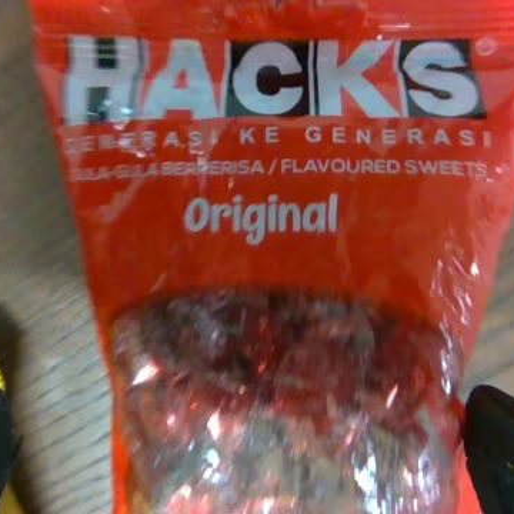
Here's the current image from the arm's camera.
Q: in the tool frame, how should the end effector translate to align with the glossy red plastic sweet packet? No need to be exact.
Right by 1 cm, up by 6 cm
how far forward along the approach axis is the glossy red plastic sweet packet relative to the finger tips
No need to be exact.
About 2 cm
